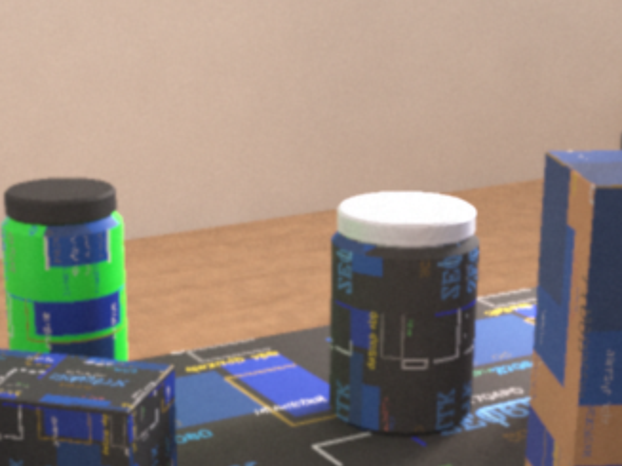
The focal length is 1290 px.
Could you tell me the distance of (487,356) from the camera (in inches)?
35.81

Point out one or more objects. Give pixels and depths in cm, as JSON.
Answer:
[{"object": "jar", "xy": [404, 312], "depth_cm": 74.5}, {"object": "box", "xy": [42, 449], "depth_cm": 61.8}]

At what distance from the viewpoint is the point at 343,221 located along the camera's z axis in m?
0.76

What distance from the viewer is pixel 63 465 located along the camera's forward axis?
2.026ft

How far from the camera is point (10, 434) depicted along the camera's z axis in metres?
0.62

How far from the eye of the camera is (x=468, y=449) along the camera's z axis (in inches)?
29.70
